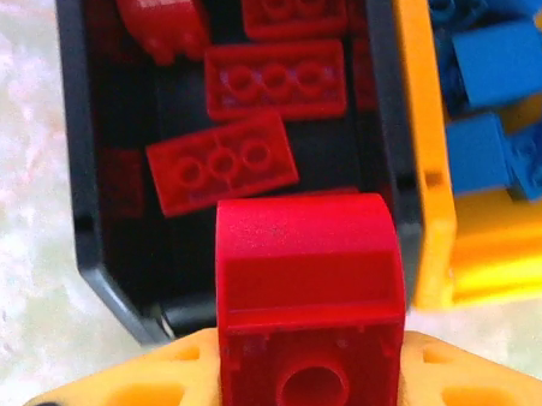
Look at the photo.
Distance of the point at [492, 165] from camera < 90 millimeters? no
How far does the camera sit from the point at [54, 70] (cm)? approximately 25.1 centimeters
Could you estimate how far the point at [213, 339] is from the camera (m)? approximately 0.088 meters
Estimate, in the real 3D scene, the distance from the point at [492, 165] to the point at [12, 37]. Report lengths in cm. approximately 24.8 centimeters
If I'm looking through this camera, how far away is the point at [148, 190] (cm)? approximately 21.6 centimeters
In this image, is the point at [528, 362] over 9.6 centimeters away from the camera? yes
